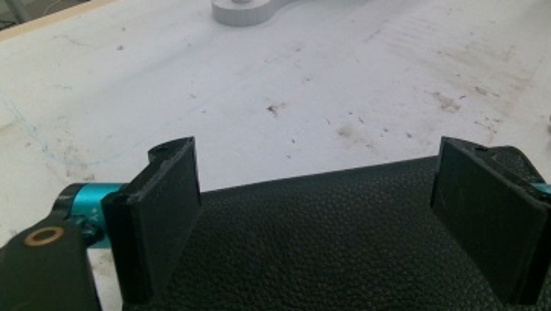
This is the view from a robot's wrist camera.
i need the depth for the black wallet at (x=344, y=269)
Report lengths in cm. I'd estimate 12.8 cm.
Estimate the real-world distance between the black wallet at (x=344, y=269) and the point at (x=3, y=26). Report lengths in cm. It comes to 208.2 cm.
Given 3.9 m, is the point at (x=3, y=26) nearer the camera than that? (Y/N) Y
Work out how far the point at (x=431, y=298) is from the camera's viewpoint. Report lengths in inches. Estimated at 4.7 in.
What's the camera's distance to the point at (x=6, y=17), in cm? Looks like 164.2 cm.
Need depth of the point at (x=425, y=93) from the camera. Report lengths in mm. I'd estimate 225 mm.
